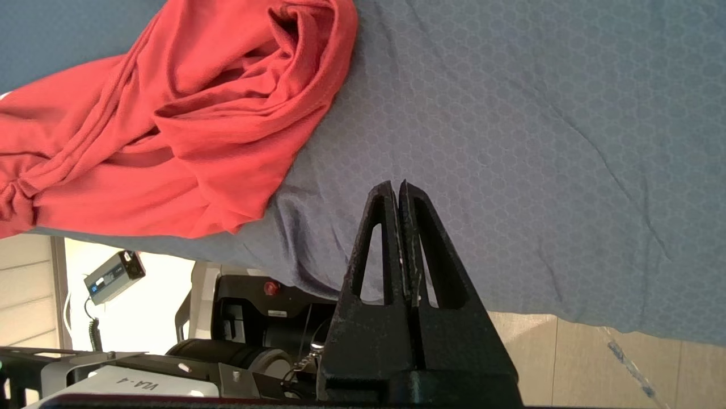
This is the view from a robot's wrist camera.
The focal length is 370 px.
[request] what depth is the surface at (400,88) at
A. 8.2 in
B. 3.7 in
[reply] A
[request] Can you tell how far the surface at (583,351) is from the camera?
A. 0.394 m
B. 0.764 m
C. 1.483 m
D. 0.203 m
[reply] B
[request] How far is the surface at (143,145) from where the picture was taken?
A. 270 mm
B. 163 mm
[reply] A
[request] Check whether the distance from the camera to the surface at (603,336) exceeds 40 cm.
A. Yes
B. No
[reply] A
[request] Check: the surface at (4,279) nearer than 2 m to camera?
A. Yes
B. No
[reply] A
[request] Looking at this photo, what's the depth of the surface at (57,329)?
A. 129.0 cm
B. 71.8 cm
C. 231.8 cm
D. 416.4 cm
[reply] A
